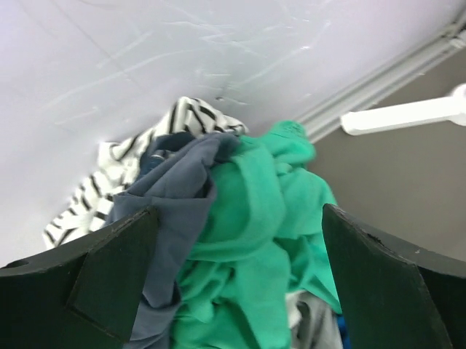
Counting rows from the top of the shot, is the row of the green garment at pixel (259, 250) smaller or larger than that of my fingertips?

Larger.

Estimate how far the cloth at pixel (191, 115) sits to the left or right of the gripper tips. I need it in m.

0.046m to the left.

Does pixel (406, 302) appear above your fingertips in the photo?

No.

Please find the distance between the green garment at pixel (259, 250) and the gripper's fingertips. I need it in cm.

Approx. 5.1cm.

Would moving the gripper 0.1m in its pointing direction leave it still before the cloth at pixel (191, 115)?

Yes.

